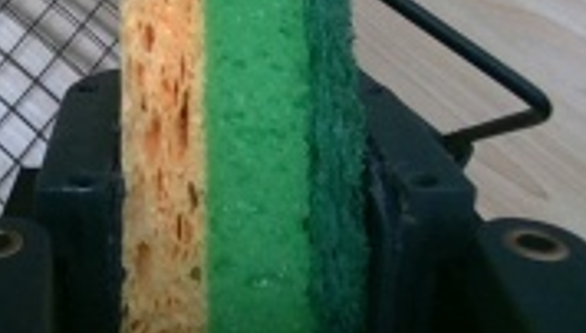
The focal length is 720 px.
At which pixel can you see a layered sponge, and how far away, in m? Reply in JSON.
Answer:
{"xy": [241, 182], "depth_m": 0.076}

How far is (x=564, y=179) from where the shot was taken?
0.966 ft

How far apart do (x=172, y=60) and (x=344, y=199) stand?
23 mm

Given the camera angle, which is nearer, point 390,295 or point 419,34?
point 390,295

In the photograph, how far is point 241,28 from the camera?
0.257 feet

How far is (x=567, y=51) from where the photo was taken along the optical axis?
306mm

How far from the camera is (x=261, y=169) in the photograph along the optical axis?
0.076 metres

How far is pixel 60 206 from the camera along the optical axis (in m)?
0.073

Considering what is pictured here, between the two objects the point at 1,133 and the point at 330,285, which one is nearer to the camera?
the point at 330,285

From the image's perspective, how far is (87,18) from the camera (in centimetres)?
25.1

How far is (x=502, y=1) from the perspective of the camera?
0.993 feet

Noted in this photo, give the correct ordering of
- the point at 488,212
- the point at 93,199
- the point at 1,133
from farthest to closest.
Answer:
the point at 488,212 → the point at 1,133 → the point at 93,199

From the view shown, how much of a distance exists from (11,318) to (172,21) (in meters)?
0.036

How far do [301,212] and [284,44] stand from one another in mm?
18

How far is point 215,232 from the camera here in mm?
75

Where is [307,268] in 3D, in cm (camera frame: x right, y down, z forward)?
(0.1, 1.0, 7.7)

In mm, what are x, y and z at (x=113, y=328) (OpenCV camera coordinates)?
(-19, 17, 77)
